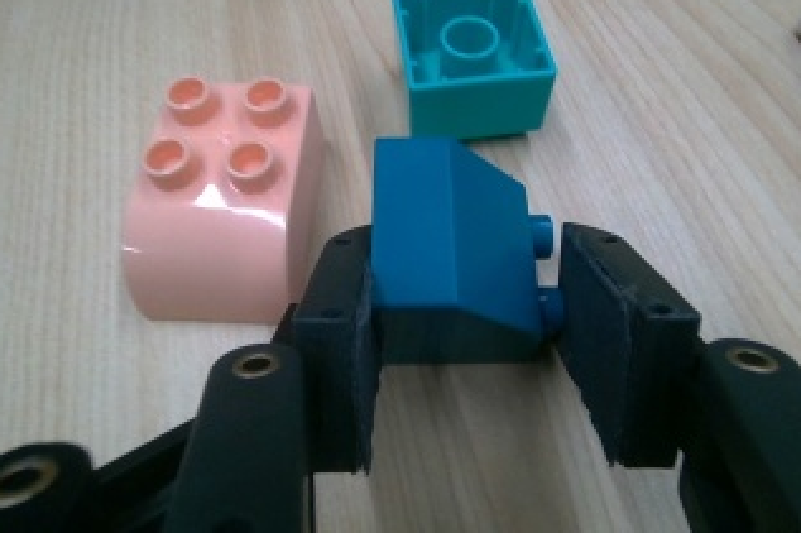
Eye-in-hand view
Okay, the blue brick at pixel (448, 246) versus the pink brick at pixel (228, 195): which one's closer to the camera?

the blue brick

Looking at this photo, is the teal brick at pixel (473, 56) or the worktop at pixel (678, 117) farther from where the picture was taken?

the worktop

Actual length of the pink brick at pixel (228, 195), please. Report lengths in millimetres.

49 millimetres

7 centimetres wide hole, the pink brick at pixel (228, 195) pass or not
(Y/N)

Y

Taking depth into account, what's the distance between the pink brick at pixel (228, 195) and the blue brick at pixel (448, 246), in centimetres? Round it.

5 centimetres

